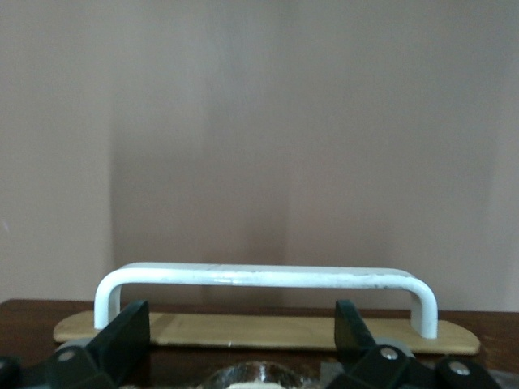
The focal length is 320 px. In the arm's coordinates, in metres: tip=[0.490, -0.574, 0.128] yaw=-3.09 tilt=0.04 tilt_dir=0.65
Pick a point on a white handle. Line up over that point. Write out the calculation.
White handle: at (143, 271)
Going straight down, the gripper lands at: (255, 248)
Error right in the image ≈ -0.054 m
Error up in the image ≈ 0.023 m (measured parallel to the ground, though from here the point appears below the landing spot)
Image right, in the arm's axes = (cos(yaw), sin(yaw)) = (cos(-3.09), sin(-3.09)) = (-0.999, -0.052)
Image up, in the arm's axes = (-sin(yaw), cos(yaw)) = (0.052, -0.999)
Move = error right × image right + error up × image up = -0.054 × (-0.999, -0.052) + 0.023 × (0.052, -0.999) = (0.055, -0.020) m
Goal = tip + move = (0.490, -0.574) + (0.055, -0.020) = (0.545, -0.594) m
Length of the move = √(0.055² + (-0.020)²) = 0.059 m
Lined up before the move (within 0.02 m)? 0.059 ≥ 0.02, so no
